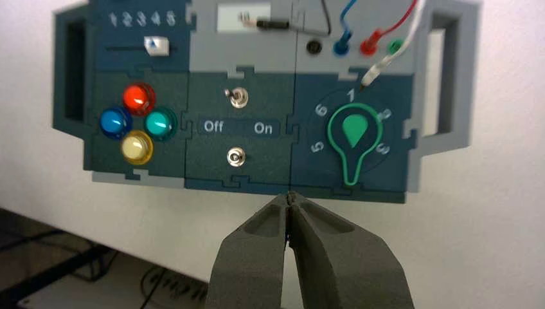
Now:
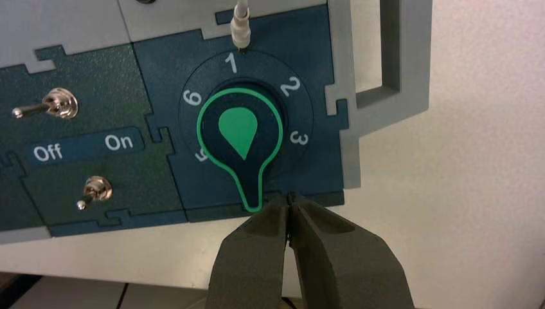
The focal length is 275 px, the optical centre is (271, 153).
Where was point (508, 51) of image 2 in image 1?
[520, 140]
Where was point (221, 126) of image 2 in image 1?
[344, 124]
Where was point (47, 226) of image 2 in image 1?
[185, 178]
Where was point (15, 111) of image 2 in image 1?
[226, 91]
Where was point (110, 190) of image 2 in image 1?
[243, 160]
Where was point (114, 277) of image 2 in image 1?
[170, 265]
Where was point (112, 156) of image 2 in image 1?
[255, 137]
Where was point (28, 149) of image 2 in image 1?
[202, 121]
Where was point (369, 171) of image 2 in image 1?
[410, 211]
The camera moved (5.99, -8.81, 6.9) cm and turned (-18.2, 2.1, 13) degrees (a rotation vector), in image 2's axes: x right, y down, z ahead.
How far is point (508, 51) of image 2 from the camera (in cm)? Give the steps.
Same point in image 1: (520, 140)
Lens distortion: small
With the camera's turn undone = (520, 140) rotated by (18.2, -2.1, -13) degrees = (506, -10)
Disparity in y = -10 − 51 = -61 px
Pixels from centre = -10 − 153 = -163 px
Depth = (focal length × move down − pixels from centre × move ahead) ÷ disparity = (275 × (-8.81) − (-163) × 6.9) ÷ (-61) = (-2422.75 − (-1124.7)) ÷ (-61) = -1298.05 ÷ (-61) = 21.3 cm
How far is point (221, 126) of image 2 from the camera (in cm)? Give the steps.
Same point in image 1: (344, 124)
Lens distortion: small
With the camera's turn undone = (344, 124) rotated by (18.2, -2.1, -13) degrees = (320, 14)
Disparity in y = 14 − 126 = -112 px
Pixels from centre = 14 − 153 = -139 px
Depth = (focal length × move down − pixels from centre × move ahead) ÷ disparity = (275 × (-8.81) − (-139) × 6.9) ÷ (-112) = (-2422.75 − (-959.1)) ÷ (-112) = -1463.65 ÷ (-112) = 13.1 cm
